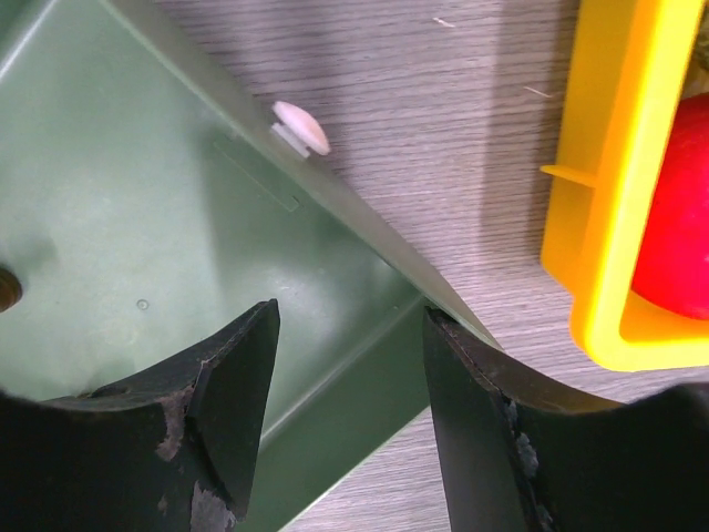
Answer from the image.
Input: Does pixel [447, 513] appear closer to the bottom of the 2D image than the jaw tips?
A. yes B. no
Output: A
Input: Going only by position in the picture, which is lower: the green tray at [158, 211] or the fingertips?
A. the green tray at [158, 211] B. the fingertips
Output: B
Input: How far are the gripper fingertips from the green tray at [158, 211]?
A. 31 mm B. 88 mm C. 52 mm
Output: B
